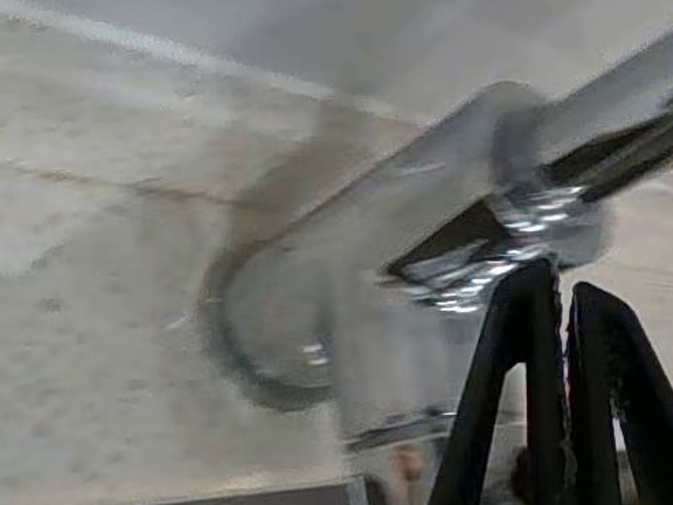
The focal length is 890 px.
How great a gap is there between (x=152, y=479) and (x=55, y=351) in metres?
0.045

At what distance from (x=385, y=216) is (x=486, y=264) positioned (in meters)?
0.038

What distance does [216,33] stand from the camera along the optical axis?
0.793 ft

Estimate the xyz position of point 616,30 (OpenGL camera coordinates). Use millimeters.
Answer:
(85, 68, -267)

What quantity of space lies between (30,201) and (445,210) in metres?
0.120

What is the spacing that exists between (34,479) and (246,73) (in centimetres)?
12.3

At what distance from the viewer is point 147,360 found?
0.273 m

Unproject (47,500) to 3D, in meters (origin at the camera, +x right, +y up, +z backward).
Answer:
(-0.074, -0.064, -0.237)

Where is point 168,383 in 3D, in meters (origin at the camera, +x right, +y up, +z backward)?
(-0.049, -0.040, -0.275)

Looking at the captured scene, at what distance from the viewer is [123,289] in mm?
278

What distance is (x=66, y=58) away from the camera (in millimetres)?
238

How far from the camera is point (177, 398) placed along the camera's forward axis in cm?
27.4

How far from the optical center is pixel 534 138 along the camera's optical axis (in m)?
0.209

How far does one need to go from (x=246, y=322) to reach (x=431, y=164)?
0.091 metres

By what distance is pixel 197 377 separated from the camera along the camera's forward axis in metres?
0.281

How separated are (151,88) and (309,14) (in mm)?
48

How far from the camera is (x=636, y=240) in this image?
1.360 feet

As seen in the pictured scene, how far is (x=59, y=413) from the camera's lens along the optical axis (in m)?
0.249
